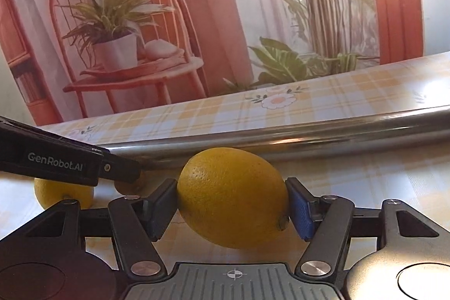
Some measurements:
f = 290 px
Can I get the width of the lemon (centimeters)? 5.1 centimeters.
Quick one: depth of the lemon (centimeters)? 12.0 centimeters.
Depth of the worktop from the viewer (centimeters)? 15.0 centimeters.
